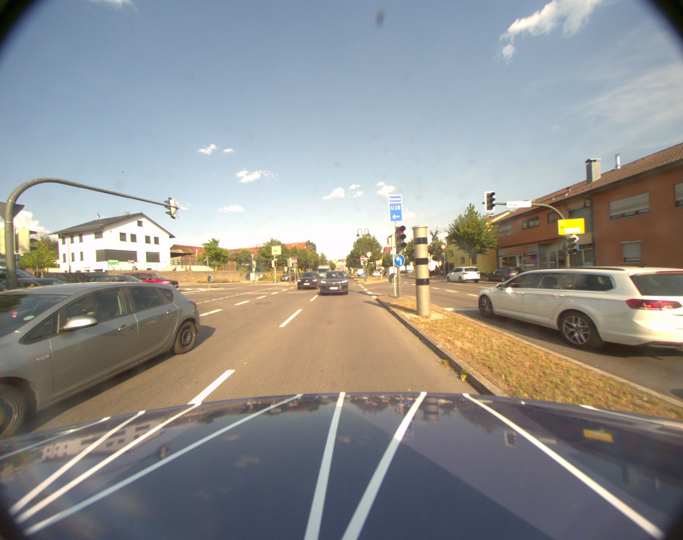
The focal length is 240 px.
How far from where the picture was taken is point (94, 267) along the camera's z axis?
37.4 meters

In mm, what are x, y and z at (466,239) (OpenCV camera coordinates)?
(14389, -3838, 27894)

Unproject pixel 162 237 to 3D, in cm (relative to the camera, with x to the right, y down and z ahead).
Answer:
(-3371, -652, 4487)

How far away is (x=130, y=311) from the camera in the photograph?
3.78 m

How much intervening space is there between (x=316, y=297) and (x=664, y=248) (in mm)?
21408

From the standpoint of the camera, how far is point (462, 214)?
28.7 m

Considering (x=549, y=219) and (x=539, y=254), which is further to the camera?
(x=539, y=254)

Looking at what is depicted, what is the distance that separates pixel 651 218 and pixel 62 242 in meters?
70.1

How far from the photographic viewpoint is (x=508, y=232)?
2822cm

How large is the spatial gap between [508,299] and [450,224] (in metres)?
26.5

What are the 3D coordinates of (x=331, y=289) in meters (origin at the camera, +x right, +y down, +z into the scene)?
(-0.72, 1.03, 15.03)

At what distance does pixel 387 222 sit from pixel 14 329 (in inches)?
426

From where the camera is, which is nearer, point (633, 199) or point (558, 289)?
point (558, 289)

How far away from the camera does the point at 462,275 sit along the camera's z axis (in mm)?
23728

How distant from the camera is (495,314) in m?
6.60

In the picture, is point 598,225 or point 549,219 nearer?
point 598,225

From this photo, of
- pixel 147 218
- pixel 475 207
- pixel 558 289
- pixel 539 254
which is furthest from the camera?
pixel 147 218

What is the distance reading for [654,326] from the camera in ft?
11.0

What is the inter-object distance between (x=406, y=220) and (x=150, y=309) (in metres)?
9.94

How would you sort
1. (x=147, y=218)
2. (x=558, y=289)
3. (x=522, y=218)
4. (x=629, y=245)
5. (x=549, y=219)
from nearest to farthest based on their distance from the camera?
(x=558, y=289) < (x=629, y=245) < (x=549, y=219) < (x=522, y=218) < (x=147, y=218)

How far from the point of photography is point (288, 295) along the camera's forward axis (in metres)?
17.5

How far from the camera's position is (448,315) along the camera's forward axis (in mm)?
7815

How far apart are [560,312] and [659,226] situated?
1859cm
